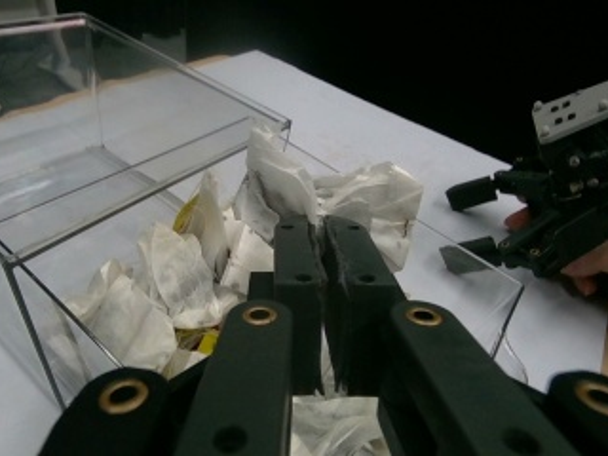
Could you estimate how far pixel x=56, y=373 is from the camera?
Estimated at 0.168 meters.
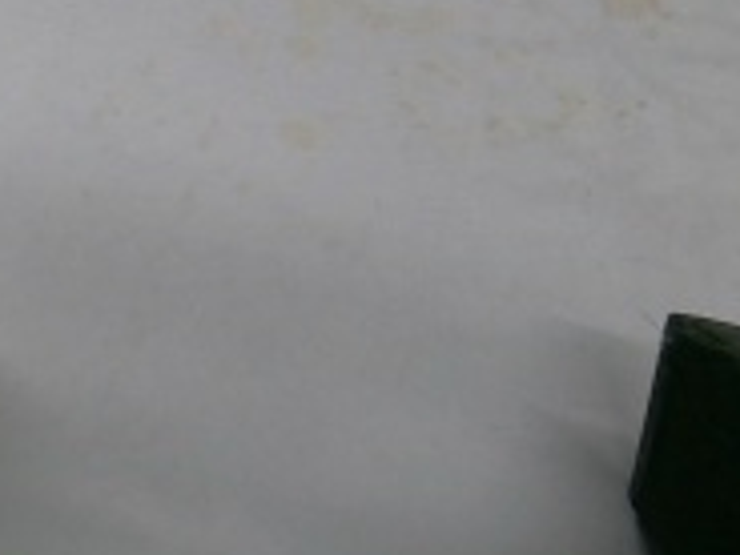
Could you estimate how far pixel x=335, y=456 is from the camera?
Estimated at 0.105 meters.
